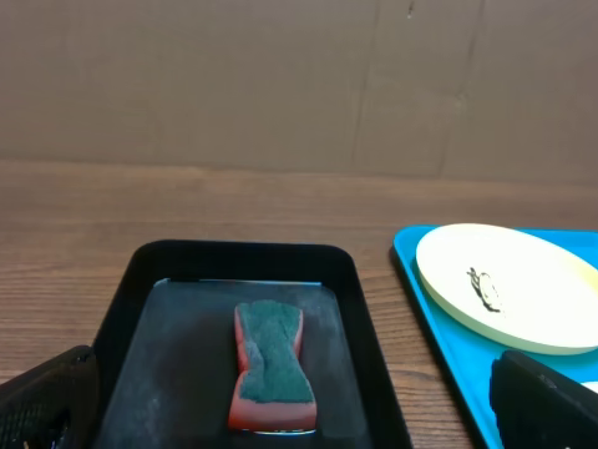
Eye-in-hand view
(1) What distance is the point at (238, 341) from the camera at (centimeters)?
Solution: Relative to the camera, the point at (238, 341) sits at a depth of 28.8 cm.
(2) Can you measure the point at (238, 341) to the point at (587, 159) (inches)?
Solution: Measured in 3D, the distance from the point at (238, 341) to the point at (587, 159) is 26.0 in.
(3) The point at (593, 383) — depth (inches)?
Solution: The camera sees the point at (593, 383) at a depth of 11.3 in.
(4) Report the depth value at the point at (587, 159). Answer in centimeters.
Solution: The point at (587, 159) lies at roughly 65.6 cm from the camera.
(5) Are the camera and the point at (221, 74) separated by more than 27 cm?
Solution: yep
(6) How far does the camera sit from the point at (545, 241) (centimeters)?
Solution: Relative to the camera, the point at (545, 241) sits at a depth of 44.5 cm.
